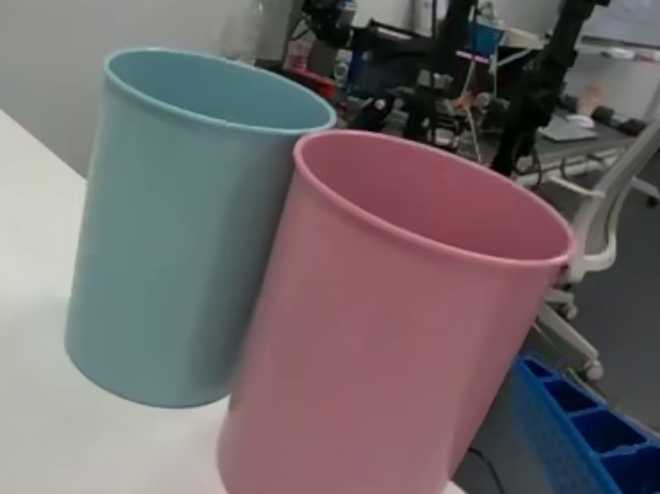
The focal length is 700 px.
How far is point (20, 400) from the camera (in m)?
0.474
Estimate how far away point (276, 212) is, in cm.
45.9
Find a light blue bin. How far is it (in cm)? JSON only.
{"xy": [187, 185], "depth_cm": 42.9}
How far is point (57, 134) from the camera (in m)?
1.824
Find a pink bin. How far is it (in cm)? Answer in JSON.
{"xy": [386, 311], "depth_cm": 34.6}
